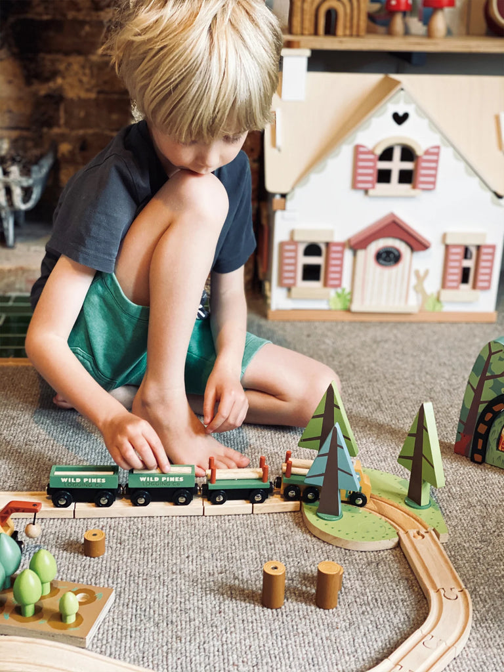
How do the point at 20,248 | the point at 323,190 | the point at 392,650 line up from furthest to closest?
1. the point at 20,248
2. the point at 323,190
3. the point at 392,650

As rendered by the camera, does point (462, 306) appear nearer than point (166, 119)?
No

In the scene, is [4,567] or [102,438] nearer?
[4,567]

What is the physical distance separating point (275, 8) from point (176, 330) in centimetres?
47

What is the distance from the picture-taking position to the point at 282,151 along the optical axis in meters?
1.37

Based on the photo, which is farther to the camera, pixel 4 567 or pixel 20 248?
pixel 20 248

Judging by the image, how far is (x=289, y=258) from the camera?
55.6 inches

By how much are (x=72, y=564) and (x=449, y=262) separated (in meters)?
0.98

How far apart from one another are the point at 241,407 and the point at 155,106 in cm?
38

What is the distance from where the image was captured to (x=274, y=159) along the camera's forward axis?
1368 mm

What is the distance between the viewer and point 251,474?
0.85m

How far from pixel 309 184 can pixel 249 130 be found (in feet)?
1.90

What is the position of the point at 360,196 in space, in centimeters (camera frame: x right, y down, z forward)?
(21, -27, 139)

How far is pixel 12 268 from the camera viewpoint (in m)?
1.58

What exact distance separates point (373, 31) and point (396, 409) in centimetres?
91

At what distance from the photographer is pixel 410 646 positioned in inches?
25.3

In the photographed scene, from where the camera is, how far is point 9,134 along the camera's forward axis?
1.84 m

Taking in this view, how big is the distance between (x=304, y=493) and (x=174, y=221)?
14.1 inches

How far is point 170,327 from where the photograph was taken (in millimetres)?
855

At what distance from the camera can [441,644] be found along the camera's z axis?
64cm

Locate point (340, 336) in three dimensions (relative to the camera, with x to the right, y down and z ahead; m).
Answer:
(0.17, 0.00, 1.39)

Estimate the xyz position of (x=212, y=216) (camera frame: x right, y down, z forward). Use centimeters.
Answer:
(-5, -14, 87)

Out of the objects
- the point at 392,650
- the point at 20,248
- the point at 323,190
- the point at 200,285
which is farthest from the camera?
the point at 20,248
